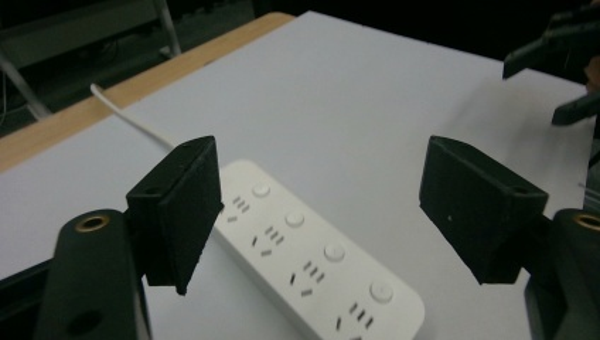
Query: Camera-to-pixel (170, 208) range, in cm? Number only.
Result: 7.3
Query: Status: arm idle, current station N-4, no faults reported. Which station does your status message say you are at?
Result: Station N-4
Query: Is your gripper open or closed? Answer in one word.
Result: Open
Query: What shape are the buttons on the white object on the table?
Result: Round
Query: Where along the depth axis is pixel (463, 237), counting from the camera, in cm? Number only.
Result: 8.9
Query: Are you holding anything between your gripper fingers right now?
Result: No, nothing is gripped between the fingers.
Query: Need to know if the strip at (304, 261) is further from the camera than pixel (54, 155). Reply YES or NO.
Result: NO.
